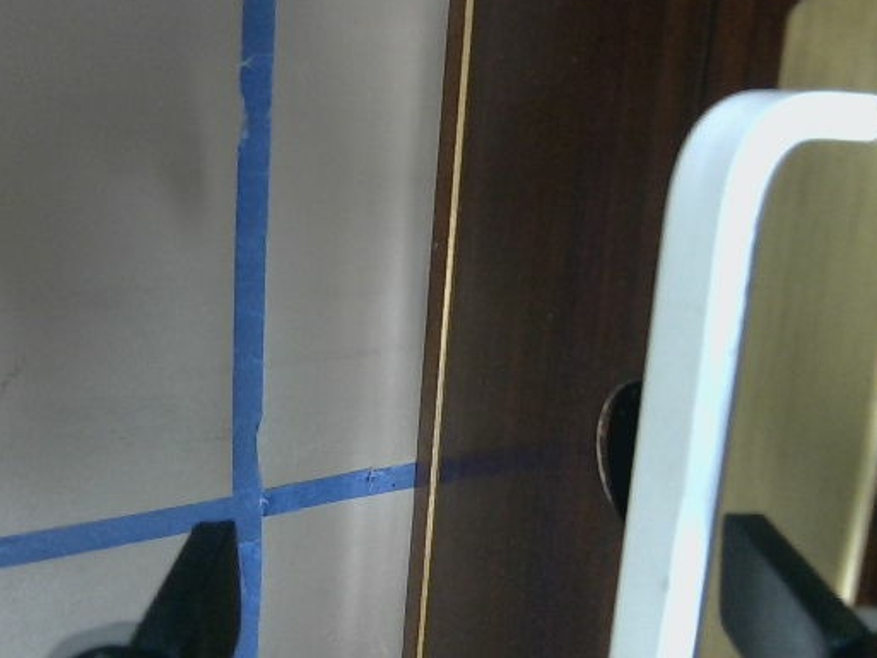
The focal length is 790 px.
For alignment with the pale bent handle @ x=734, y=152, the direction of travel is right.
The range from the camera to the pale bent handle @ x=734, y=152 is 0.120 metres.
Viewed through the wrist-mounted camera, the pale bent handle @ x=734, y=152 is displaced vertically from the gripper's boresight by 0.076 metres up.
